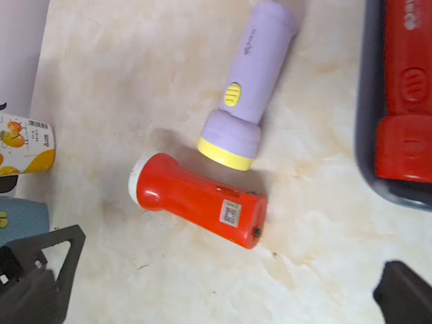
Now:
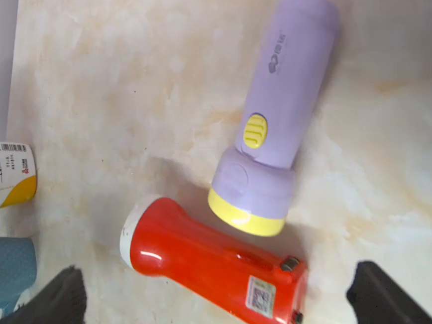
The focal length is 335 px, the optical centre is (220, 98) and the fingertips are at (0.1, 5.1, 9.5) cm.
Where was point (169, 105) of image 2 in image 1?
[172, 87]
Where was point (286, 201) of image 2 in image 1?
[254, 146]
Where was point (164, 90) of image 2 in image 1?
[169, 76]
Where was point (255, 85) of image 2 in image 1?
[234, 64]
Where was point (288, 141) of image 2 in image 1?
[256, 103]
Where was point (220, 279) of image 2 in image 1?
[202, 205]
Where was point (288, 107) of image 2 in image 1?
[257, 79]
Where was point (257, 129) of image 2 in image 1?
[234, 93]
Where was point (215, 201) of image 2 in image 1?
[202, 145]
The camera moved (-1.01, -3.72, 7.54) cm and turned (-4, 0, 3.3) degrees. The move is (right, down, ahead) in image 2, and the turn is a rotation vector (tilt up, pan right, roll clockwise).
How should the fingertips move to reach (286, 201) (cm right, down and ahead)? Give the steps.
Match in image 1: (254, 146)
Lens distortion: small
With the camera's turn undone = (254, 146) rotated by (4, 0, -3.3) degrees = (256, 120)
Parallax in y = 120 - 201 = -81 px
Pixels from centre = 120 - 98 = 22 px
Depth = (focal length * move down - pixels from centre * move ahead) / parallax = (335 * (-3.72) - 22 * 7.54) / (-81) = (-1246.2 - 165.88) / (-81) = -1412.08 / (-81) = 17.4 cm
Right of the camera ≈ 3.5 cm
Down from the camera ≈ 5.0 cm
From the fingertips = (right, down, depth) - fingertips = (3.5, 5.0, 17.4) - (0.1, 5.1, 9.5) = (3.4, -0.1, 7.9) cm
Between the fingers? no
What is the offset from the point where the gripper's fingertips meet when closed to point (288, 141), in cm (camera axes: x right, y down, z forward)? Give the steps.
Match in image 1: (256, 103)
Lens distortion: small
With the camera's turn undone = (256, 103) rotated by (4, 0, -3.3) degrees = (256, 78)
Parallax in y = 78 - 141 = -63 px
Pixels from centre = 78 - 98 = -20 px
Depth = (focal length * move down - pixels from centre * move ahead) / parallax = (335 * (-3.72) - (-20) * 7.54) / (-63) = (-1246.2 - (-150.8)) / (-63) = -1095.4 / (-63) = 17.4 cm
Right of the camera ≈ 3.5 cm
Down from the camera ≈ 2.1 cm
From the fingertips = (right, down, depth) - fingertips = (3.5, 2.1, 17.4) - (0.1, 5.1, 9.5) = (3.4, -3.0, 7.9) cm
Between the fingers? no
